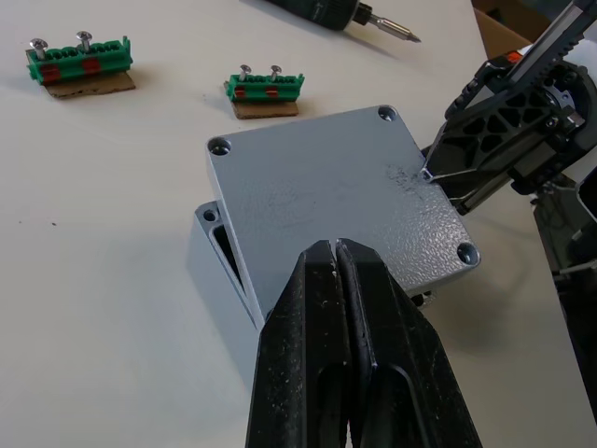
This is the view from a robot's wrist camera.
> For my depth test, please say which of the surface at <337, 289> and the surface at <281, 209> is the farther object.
the surface at <281, 209>
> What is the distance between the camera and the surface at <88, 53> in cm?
18.4 cm
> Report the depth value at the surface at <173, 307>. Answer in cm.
14.9 cm
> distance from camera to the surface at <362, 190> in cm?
12.5 cm
